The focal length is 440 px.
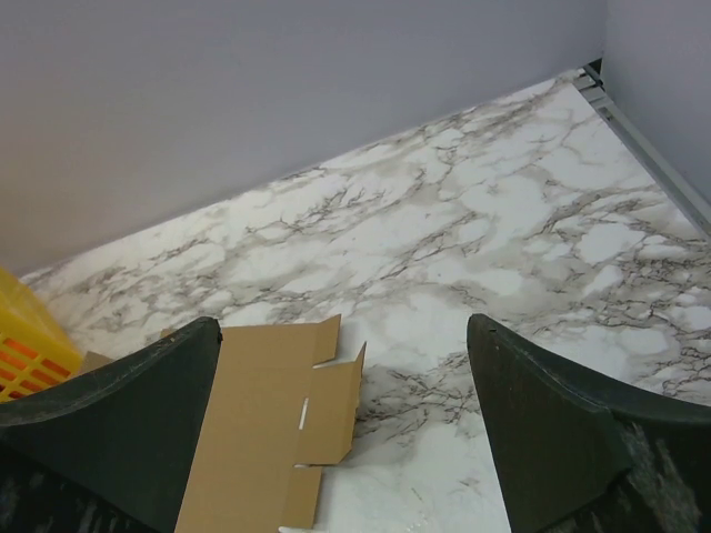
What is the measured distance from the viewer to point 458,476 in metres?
0.333

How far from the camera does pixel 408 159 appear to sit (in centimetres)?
56.9

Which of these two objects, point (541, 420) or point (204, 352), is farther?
point (204, 352)

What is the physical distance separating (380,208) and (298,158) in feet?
0.564

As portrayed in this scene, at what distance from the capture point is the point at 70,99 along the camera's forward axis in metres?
0.528

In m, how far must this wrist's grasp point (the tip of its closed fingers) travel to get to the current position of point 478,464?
0.245

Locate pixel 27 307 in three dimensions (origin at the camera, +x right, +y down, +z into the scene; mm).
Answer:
(-426, 49, 554)

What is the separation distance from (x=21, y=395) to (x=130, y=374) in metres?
0.523

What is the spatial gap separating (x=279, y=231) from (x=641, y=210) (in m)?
0.406

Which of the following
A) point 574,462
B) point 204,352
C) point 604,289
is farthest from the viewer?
point 604,289

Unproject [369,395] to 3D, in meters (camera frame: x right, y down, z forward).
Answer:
(0.010, 0.115, 0.396)

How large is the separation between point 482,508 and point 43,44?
630 millimetres

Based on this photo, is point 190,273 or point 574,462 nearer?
point 574,462

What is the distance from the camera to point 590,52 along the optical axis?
1.830ft

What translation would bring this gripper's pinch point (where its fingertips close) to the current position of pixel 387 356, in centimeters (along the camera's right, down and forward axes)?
(3.3, 6.4, 26.4)

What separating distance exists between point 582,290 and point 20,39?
2.080 feet

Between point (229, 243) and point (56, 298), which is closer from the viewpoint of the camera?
point (229, 243)

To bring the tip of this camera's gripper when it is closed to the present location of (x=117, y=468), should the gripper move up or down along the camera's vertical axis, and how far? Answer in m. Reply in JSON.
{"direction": "down", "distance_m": 0.021}

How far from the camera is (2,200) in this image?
62.8cm

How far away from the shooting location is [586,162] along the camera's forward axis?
1.530ft

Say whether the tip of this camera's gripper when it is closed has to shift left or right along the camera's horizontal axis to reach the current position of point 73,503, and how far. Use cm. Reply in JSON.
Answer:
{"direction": "left", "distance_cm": 4.3}

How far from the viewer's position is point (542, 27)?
527 mm

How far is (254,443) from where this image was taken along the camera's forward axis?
16.02 inches

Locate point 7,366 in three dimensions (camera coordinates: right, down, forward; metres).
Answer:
(-0.375, 0.105, 0.460)

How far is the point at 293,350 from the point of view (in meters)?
0.454

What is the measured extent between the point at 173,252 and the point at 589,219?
53.2 cm

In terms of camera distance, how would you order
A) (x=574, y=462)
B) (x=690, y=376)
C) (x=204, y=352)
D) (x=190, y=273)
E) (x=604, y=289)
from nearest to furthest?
(x=574, y=462) → (x=204, y=352) → (x=690, y=376) → (x=604, y=289) → (x=190, y=273)
